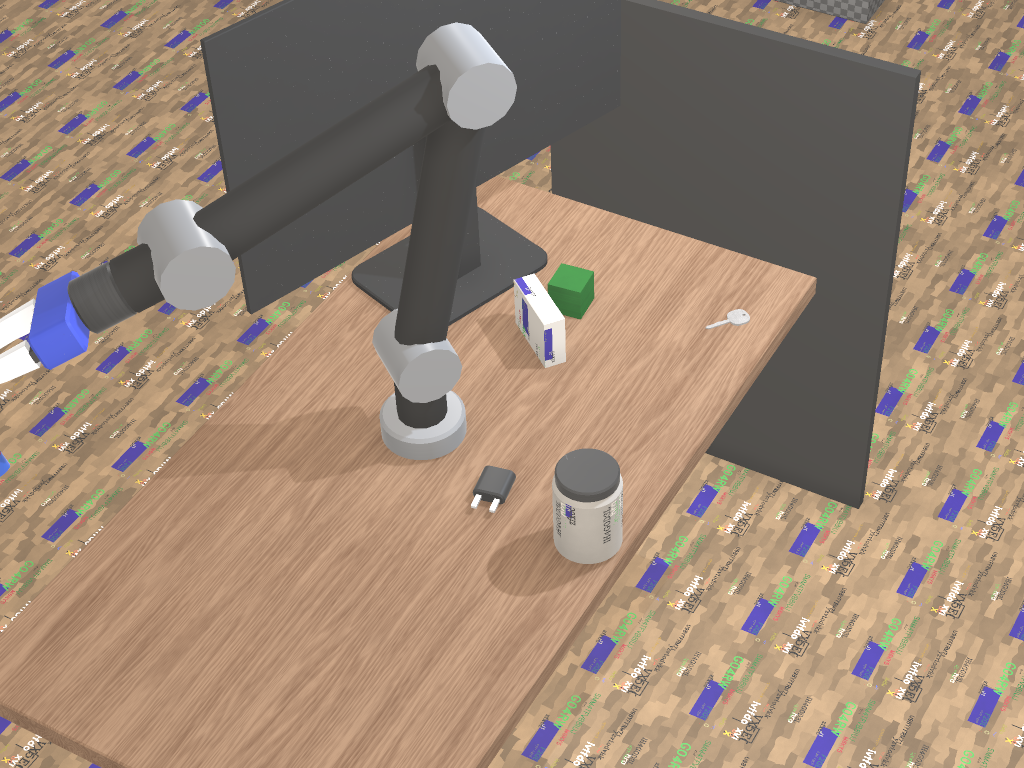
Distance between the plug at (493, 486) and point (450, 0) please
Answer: Roughly 0.57 metres.
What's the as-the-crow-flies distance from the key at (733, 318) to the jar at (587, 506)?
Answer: About 0.46 metres.
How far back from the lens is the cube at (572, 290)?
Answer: I'd estimate 2.34 metres.
